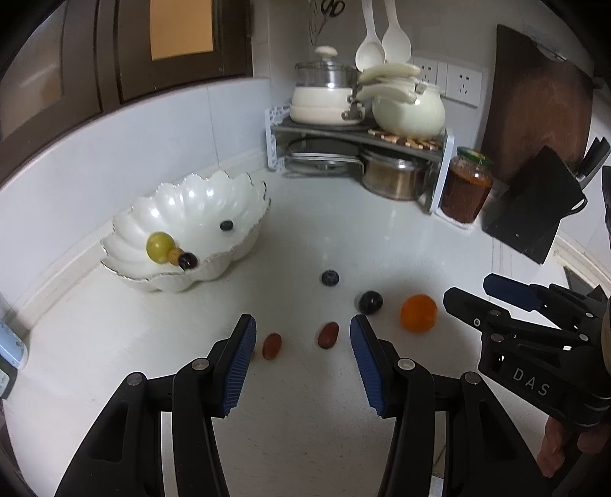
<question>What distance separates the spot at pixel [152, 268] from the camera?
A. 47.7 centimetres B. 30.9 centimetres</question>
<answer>B.</answer>
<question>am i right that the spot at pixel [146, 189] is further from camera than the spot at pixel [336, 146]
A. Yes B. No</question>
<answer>B.</answer>
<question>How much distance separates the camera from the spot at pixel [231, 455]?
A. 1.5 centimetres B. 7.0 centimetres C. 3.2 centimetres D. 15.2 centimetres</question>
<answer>D.</answer>
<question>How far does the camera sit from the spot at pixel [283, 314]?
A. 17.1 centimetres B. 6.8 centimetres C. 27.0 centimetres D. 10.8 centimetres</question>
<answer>C.</answer>
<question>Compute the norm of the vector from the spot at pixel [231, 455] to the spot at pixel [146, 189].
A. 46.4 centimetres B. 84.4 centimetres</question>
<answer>A.</answer>
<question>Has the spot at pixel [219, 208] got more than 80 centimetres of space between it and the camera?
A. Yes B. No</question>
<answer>B.</answer>
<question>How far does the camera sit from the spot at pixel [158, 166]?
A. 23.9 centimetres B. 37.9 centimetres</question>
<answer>B.</answer>
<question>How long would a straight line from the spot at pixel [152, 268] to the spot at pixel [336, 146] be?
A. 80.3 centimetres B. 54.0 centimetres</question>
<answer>B.</answer>
